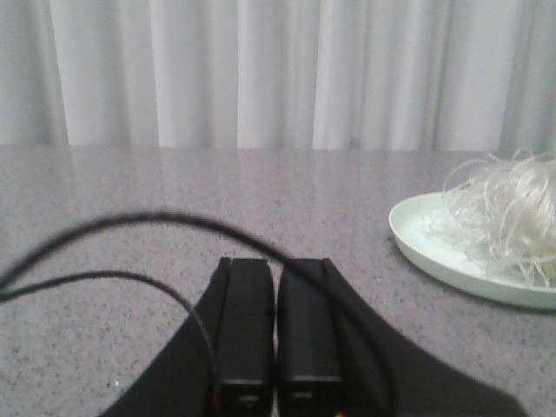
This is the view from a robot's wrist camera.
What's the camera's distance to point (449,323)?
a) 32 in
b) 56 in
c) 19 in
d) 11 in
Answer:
d)
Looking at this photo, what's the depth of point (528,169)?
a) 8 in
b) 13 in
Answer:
b)
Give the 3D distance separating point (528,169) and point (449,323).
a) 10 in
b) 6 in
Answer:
b)
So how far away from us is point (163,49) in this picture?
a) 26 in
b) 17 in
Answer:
a)
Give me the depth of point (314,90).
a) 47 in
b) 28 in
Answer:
b)
